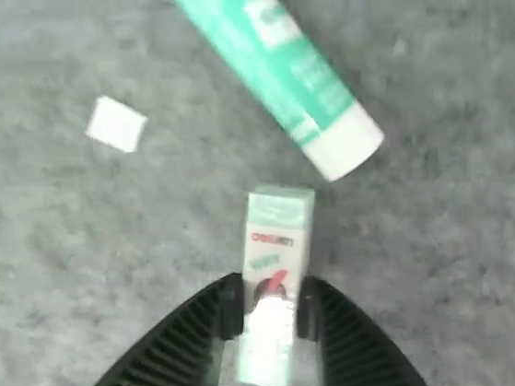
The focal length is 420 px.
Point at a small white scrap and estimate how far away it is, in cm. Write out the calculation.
Position in the image: (117, 124)
Edges: (92, 114), (140, 135)
Size in the image = √((140 - 92)² + (135 - 114)²) = 52 px
Real size ≈ 1.7 cm
Distance from the camera = focal length · real size / size in the image = 420 · 1.7 / 52 = 13.7 cm
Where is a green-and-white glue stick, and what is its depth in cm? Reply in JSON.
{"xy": [285, 83], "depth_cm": 11.3}
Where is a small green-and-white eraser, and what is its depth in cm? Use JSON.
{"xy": [274, 241], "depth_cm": 12.1}
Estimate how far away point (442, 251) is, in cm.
13.9
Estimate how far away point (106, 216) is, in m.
0.140
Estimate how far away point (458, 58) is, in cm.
11.9
